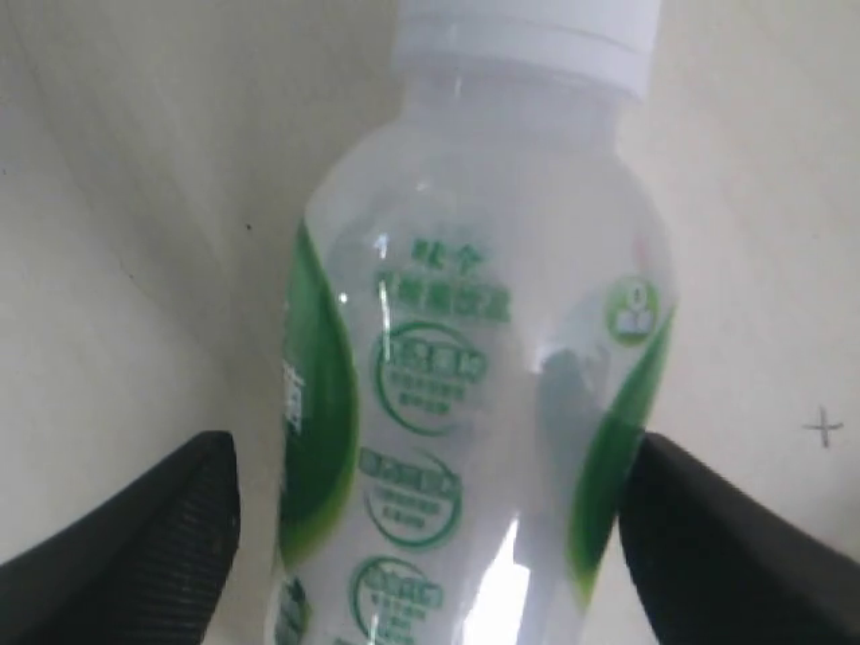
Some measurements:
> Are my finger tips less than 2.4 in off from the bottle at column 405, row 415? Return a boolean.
True
